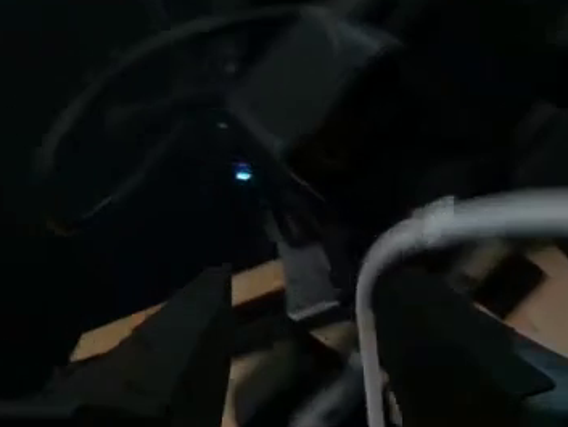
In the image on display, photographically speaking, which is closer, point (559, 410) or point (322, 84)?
point (559, 410)

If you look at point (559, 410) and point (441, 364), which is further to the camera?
point (441, 364)

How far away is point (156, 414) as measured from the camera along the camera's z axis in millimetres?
55

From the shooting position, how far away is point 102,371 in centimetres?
6.4

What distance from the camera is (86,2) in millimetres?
973

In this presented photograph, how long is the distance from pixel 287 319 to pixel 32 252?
815mm

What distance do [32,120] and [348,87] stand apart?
1043mm

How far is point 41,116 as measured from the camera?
3.384ft

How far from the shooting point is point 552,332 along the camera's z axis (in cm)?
39.9

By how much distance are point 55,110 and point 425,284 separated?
1.078 meters

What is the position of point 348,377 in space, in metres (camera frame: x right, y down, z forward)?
(0.021, 0.055, 0.177)

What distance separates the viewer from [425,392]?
82 mm

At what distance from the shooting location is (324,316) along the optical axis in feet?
1.577

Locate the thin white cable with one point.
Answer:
(506, 226)

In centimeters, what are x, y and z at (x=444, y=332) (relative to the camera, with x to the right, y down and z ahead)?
(2.3, 1.7, 7.6)

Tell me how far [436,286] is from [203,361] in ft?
0.145

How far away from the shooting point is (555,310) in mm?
419
